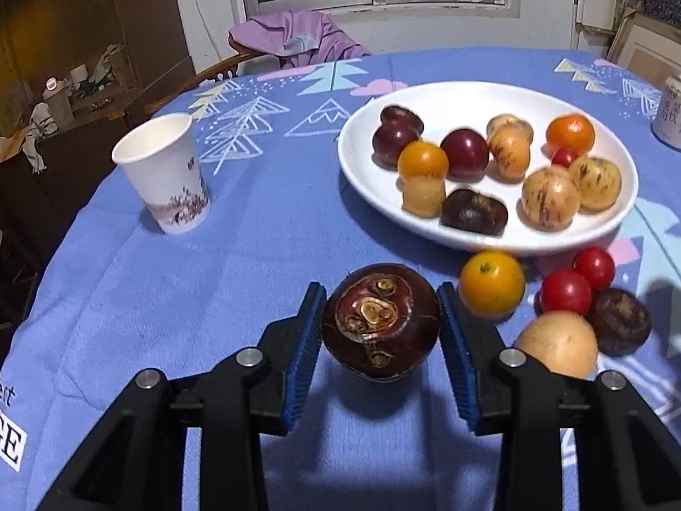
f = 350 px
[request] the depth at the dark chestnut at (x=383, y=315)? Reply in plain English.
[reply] The dark chestnut at (x=383, y=315) has a depth from the camera of 10.4 cm.
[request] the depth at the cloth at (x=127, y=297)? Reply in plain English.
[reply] The cloth at (x=127, y=297) has a depth from the camera of 20.1 cm.
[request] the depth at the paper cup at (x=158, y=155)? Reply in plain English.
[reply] The paper cup at (x=158, y=155) has a depth from the camera of 20.7 cm.
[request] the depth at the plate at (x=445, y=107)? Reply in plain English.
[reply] The plate at (x=445, y=107) has a depth from the camera of 36.0 cm.
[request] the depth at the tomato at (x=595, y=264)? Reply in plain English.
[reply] The tomato at (x=595, y=264) has a depth from the camera of 17.5 cm.
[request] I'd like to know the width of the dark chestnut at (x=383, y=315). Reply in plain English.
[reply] The dark chestnut at (x=383, y=315) is approximately 3.7 cm in width.
